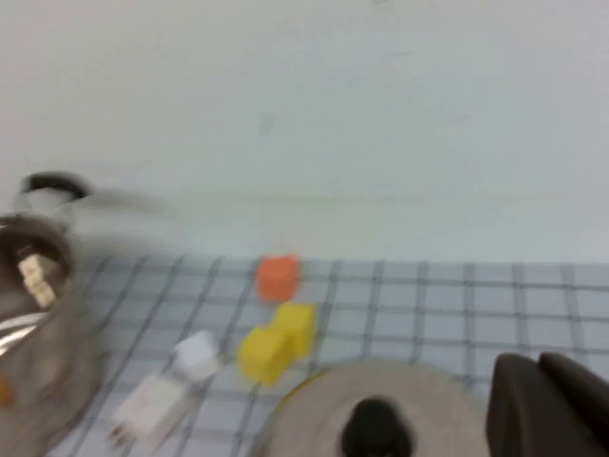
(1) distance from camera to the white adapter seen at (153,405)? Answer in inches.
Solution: 20 in.
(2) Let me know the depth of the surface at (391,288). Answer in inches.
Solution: 25 in.
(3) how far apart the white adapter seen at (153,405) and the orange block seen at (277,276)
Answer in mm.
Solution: 183 mm.
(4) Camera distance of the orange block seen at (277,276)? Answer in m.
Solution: 0.62 m.
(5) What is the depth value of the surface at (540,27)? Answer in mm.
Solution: 474 mm.
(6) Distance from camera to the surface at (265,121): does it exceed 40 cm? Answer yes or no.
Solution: Yes.
